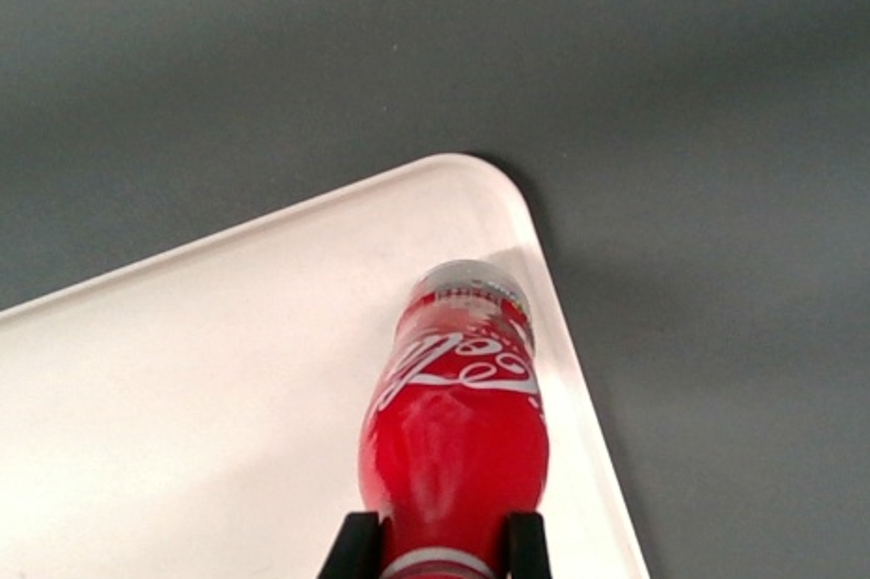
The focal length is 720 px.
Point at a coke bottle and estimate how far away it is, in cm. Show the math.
Position in the image: (454, 428)
Edge pixels: (366, 507), (534, 508)
Size in pixels = √((534 − 366)² + (508 − 507)²) = 168 px
True size ≈ 3.9 cm
Depth = focal length × true size / size in pixels = 720 × 3.9 / 168 = 16.7 cm
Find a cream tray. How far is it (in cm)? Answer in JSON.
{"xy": [118, 439], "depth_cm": 34.1}
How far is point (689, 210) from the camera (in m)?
0.305
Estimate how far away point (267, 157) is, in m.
0.312
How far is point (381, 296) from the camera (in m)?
0.320
